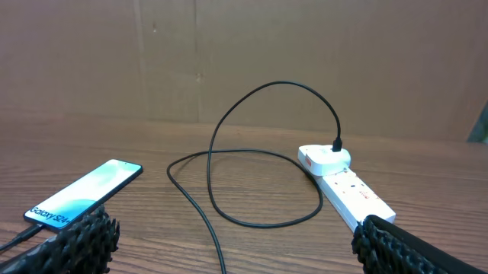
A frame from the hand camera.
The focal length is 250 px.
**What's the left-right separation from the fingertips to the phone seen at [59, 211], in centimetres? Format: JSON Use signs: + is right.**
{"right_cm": -25.1}

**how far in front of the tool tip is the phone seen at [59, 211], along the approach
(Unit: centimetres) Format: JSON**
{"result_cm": 18.9}

